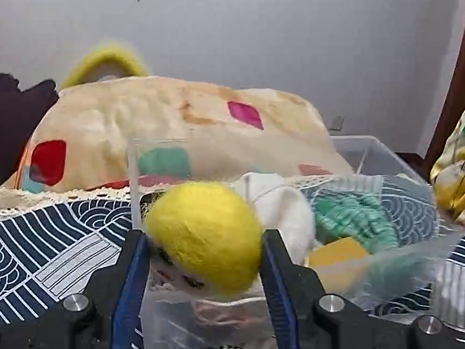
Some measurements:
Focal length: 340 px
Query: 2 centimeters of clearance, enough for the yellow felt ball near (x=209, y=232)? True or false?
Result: false
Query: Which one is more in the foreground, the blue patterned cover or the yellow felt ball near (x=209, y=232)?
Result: the yellow felt ball
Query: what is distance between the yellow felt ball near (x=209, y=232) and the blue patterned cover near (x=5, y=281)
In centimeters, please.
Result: around 20.6 centimeters
